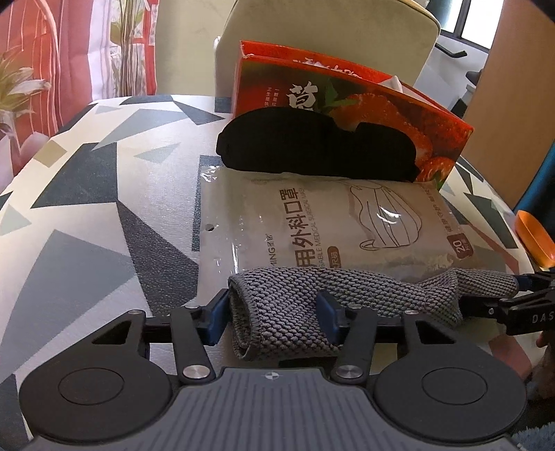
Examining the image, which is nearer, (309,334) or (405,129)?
(309,334)

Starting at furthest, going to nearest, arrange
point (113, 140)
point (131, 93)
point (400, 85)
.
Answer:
point (131, 93)
point (400, 85)
point (113, 140)

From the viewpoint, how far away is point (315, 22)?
1.124ft

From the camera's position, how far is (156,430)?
0.123 feet

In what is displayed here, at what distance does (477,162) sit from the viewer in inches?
22.41

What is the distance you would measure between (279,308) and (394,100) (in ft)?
0.78

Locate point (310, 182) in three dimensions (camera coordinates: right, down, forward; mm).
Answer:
(36, -50, 249)

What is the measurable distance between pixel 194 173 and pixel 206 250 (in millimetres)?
111

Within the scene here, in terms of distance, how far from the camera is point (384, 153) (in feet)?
0.84

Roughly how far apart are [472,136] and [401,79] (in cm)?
32.4

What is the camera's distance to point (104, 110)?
370 millimetres

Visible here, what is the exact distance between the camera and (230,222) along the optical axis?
20.8cm

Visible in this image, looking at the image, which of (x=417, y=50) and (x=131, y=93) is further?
(x=131, y=93)

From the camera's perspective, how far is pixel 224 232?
7.96 inches

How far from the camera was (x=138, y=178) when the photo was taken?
0.25 m

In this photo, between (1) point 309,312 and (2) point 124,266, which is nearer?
(1) point 309,312

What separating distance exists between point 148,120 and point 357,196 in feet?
1.09

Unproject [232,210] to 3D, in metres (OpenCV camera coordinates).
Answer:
(-0.035, -0.021, 0.217)

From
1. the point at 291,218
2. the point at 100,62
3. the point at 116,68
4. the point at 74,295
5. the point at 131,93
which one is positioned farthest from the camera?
the point at 131,93

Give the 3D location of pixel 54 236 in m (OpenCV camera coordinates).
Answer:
(-0.197, 0.002, 0.172)

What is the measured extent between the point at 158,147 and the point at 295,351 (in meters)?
0.29

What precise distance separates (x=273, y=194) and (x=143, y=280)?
0.434 feet

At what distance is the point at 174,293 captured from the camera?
0.550ft
